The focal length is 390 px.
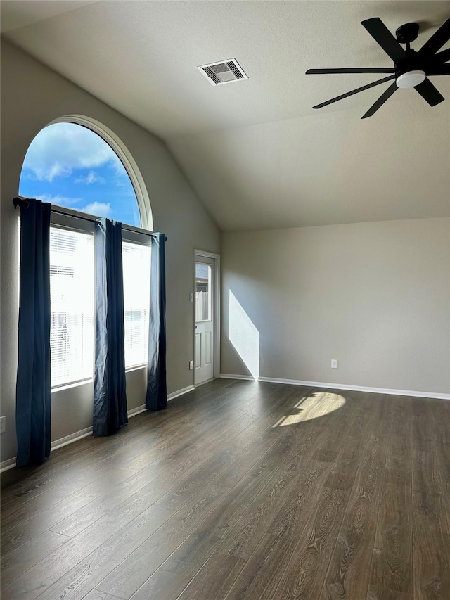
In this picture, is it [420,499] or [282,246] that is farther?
[282,246]

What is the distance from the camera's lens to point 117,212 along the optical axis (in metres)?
4.39

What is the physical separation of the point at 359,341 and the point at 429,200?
7.14 feet

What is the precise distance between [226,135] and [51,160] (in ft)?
7.08

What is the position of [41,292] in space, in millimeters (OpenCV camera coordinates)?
(-1513, -64, 3227)

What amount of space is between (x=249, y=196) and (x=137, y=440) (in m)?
3.74

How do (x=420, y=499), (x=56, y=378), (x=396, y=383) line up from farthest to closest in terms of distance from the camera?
(x=396, y=383) → (x=56, y=378) → (x=420, y=499)

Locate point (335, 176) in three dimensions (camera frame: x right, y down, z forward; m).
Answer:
(1.46, -1.63, 5.18)

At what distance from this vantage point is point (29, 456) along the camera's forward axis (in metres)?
3.13

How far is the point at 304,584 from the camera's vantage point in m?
1.89

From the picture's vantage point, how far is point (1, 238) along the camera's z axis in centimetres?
302

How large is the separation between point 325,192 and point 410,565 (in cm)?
451

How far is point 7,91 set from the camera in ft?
10.1

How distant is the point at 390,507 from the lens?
2.60m

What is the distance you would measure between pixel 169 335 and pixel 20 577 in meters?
3.47

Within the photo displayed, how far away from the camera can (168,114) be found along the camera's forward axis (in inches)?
169

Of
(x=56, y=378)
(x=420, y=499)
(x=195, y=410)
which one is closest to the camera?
(x=420, y=499)

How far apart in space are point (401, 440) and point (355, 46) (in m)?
3.49

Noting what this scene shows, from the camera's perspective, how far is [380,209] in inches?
220

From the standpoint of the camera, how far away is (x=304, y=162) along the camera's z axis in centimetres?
503

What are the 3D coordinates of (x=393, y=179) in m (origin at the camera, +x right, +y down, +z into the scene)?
(2.17, -1.55, 5.05)

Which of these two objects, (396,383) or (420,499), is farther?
(396,383)

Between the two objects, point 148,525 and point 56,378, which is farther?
point 56,378
